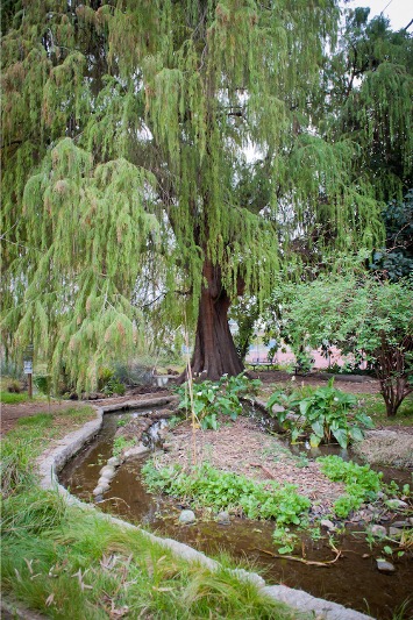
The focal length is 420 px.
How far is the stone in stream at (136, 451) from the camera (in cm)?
409.6
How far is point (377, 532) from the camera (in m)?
2.311
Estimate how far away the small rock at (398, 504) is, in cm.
259.8
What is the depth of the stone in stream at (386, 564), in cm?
197.9
